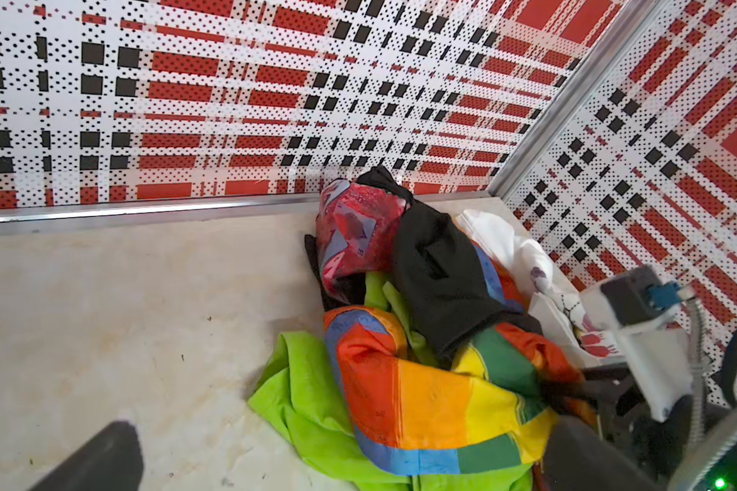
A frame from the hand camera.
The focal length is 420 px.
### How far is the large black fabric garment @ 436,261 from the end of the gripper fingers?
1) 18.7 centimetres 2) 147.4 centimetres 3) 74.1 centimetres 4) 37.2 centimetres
4

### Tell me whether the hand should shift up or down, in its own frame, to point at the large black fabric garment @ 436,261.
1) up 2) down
2

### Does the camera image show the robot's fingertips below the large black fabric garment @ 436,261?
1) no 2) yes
2

